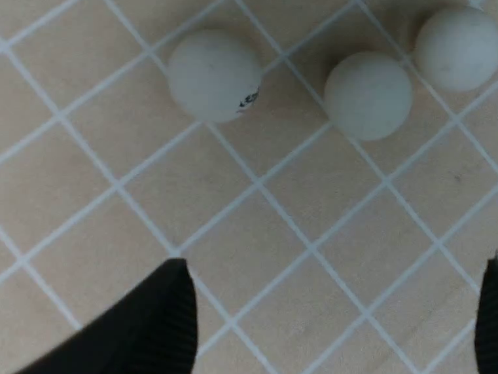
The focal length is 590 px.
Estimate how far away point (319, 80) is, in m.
0.288
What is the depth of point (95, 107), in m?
0.268
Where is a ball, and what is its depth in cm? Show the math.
Location: (368, 92)
Opposite edges: (337, 127), (399, 65)
Size in the image = sqrt((399 - 337)**2 + (127 - 65)**2) = 88 px
Physical size ~ 3.9 cm
Distance from the camera = focal length * physical size / size in the image = 590 * 3.9 / 88 = 26.1 cm
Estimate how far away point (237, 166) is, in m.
0.275
